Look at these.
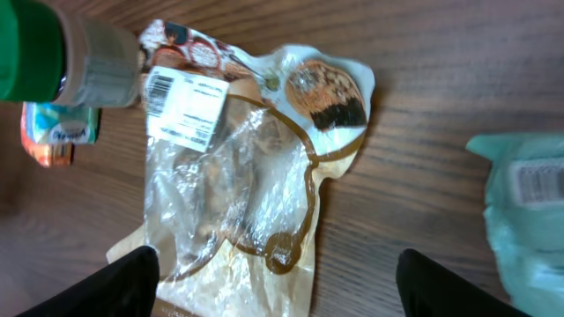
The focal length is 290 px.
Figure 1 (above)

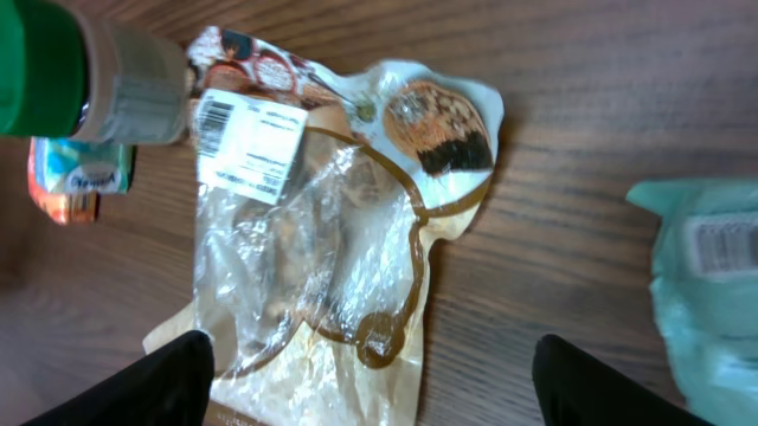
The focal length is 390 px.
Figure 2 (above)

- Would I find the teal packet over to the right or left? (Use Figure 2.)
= left
